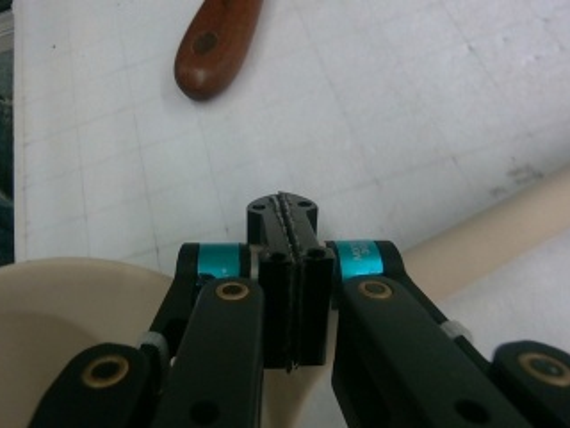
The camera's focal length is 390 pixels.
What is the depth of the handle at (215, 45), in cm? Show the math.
Actual size ~ 2.3 cm
Edges: (185, 33), (244, 57)
Size in the image = sqrt((244 - 185)**2 + (57 - 33)**2) = 64 px
Depth = focal length * actual size / size in the image = 390 * 2.3 / 64 = 14.0 cm
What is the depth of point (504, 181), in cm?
11.2
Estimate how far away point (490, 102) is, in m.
0.12
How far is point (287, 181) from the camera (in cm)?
12.5
